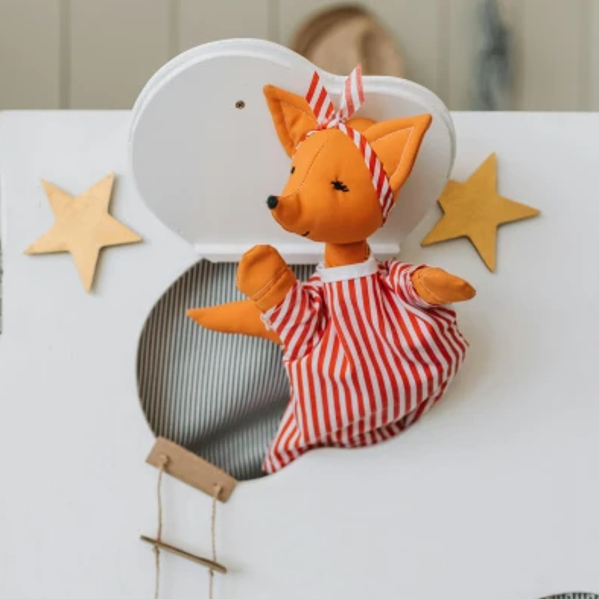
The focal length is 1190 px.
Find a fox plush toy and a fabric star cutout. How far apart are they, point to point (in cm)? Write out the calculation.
Fox plush toy: pixel (348, 297), depth ≈ 84.6 cm
Fabric star cutout: pixel (476, 212), depth ≈ 91.1 cm
Offset across the image ≈ 12.7 cm
Depth offset = 91.1 - 84.6 = 6.5 cm
Total distance = √(offset across the image² + depth offset²) = √(12.7² + 6.5²) = 14.3 cm
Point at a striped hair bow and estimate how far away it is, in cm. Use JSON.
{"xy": [341, 123], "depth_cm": 81.1}
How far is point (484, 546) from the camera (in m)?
0.918
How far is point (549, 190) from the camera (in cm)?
92.2
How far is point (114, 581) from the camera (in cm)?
91.3
